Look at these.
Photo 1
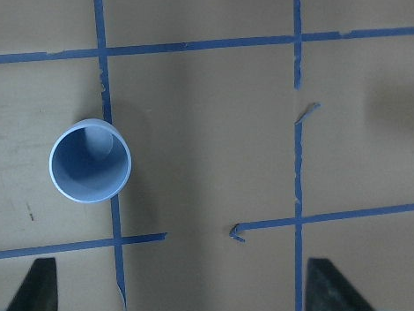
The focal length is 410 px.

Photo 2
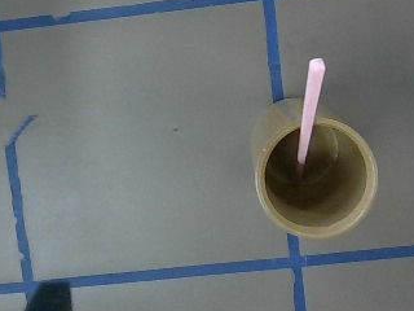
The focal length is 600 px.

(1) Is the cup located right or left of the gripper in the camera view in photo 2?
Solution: right
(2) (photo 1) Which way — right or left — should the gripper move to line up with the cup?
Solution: left
